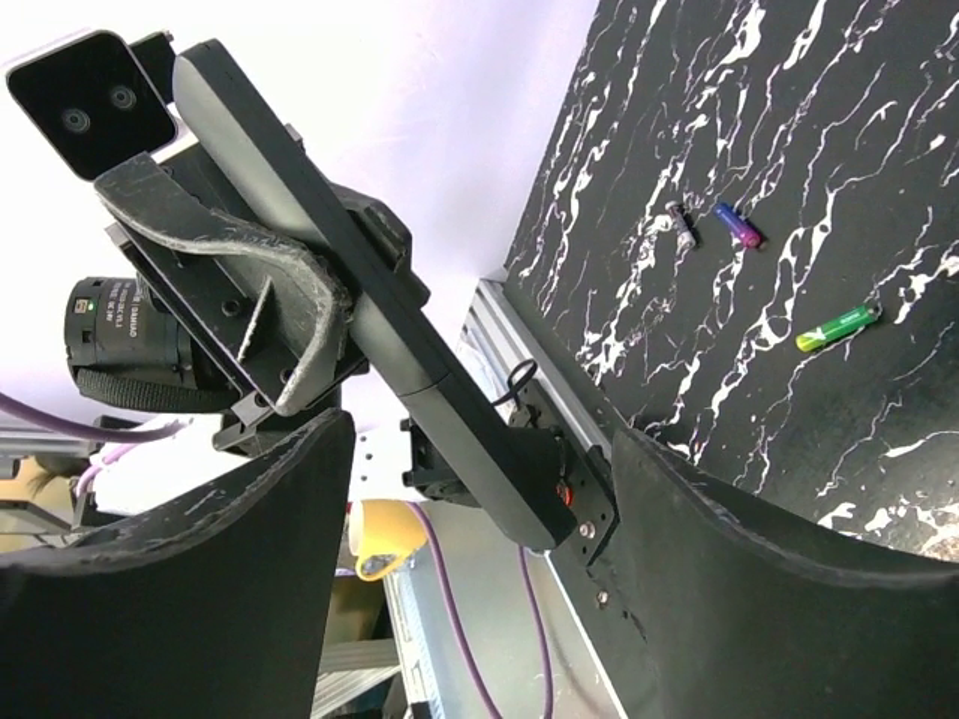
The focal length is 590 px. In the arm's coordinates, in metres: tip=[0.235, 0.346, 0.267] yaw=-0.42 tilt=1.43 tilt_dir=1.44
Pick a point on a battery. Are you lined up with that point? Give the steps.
Battery: at (863, 315)
Where the gripper would land if it went straight down: (478, 442)
Offset right in the image ≈ -0.032 m, ignoring height (the point only appears right of the landing spot because of the viewpoint)
Offset up in the image ≈ 0.099 m
Image right, in the arm's axes = (cos(yaw), sin(yaw)) = (cos(-0.42), sin(-0.42)) = (0.913, -0.408)
Image up, in the arm's axes = (-sin(yaw), cos(yaw)) = (0.408, 0.913)
Move = offset right × image right + offset up × image up = -0.032 × (0.913, -0.408) + 0.099 × (0.408, 0.913) = (0.011, 0.103) m
Target = tip + move = (0.235, 0.346) + (0.011, 0.103) = (0.246, 0.449) m
Distance to move = √(0.011² + 0.103²) = 0.104 m
Lined up (within 0.02 m)? 0.104 ≥ 0.02, so no
